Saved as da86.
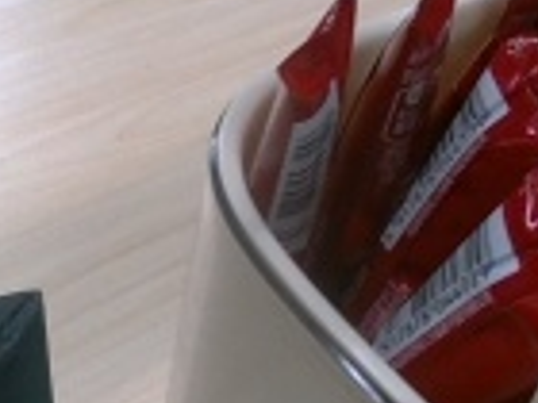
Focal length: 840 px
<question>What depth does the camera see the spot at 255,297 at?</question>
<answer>4.6 inches</answer>
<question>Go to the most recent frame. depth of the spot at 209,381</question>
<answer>5.5 inches</answer>
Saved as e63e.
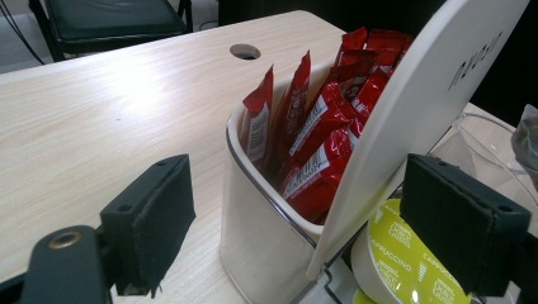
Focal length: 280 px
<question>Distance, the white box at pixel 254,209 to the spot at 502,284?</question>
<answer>3.2 inches</answer>
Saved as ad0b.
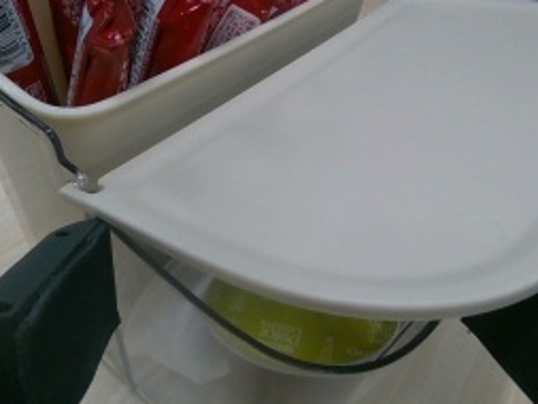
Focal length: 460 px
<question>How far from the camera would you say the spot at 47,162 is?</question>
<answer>3.9 inches</answer>
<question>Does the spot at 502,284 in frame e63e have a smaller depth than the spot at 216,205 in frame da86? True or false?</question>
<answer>True</answer>
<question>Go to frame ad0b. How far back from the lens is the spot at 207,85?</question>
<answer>4.6 inches</answer>
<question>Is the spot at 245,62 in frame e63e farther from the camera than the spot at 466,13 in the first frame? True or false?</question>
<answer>True</answer>
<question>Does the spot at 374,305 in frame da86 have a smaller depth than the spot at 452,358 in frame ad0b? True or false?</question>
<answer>True</answer>
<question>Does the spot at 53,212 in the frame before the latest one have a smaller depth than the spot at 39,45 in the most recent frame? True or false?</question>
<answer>False</answer>
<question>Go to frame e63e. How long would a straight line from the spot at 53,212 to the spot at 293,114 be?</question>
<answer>8.3 inches</answer>
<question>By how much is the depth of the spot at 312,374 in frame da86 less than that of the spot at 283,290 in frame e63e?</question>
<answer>0.9 inches</answer>
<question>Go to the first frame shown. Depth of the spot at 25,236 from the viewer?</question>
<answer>11.2 inches</answer>
